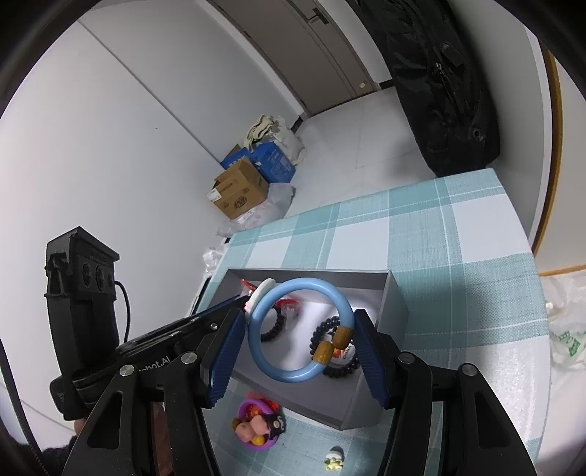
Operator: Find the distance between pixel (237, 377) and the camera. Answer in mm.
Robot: 153mm
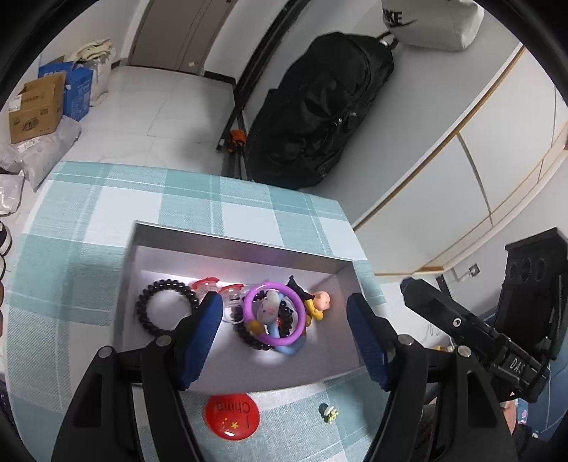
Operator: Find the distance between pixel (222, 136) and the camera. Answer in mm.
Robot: 963mm
